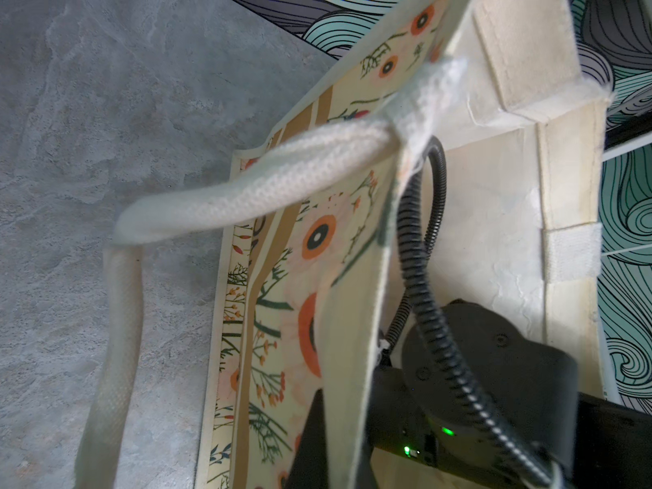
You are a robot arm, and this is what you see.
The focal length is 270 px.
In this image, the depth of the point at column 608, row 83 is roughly 570 millimetres.
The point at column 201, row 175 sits 343 millimetres from the camera.
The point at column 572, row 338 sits 203 millimetres from the camera.
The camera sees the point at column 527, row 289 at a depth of 211 millimetres.
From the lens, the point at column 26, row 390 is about 230 millimetres away.
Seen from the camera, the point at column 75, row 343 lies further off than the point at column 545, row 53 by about 114 millimetres.
